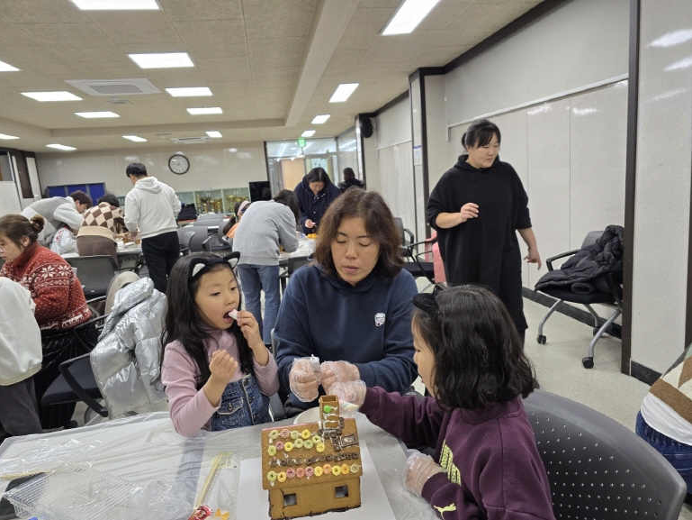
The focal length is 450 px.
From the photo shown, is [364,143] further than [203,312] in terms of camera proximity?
Yes

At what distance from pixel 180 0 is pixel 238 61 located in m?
1.77

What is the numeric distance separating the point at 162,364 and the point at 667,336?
2.64m

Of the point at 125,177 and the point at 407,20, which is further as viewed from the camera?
the point at 125,177

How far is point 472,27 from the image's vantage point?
4.40 meters

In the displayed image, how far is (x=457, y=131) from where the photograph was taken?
5.86 m

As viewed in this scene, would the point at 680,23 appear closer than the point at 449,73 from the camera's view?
Yes

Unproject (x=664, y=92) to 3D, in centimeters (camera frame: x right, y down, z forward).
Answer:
(167, -88, 238)

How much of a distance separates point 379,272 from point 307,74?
4.59 m

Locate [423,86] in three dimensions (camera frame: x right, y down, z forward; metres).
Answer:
(1.02, -2.28, 5.99)

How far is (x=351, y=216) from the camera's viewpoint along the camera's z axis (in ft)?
4.51

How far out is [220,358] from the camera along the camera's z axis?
42.1 inches

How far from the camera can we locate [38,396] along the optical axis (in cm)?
237

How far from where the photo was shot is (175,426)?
43.9 inches

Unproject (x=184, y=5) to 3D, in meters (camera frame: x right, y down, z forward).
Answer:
(-1.23, -1.93, 3.46)

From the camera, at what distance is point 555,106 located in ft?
12.9

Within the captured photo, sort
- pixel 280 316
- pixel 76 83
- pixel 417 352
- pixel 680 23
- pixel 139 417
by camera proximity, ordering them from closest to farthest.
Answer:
pixel 417 352, pixel 139 417, pixel 280 316, pixel 680 23, pixel 76 83

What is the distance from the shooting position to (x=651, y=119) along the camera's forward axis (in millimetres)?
2475

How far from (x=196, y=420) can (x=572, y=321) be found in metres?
3.64

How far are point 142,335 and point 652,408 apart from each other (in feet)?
6.34

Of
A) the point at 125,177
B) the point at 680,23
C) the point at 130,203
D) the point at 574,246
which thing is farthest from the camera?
the point at 125,177

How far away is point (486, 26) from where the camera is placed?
4395mm

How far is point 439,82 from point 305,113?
342 cm
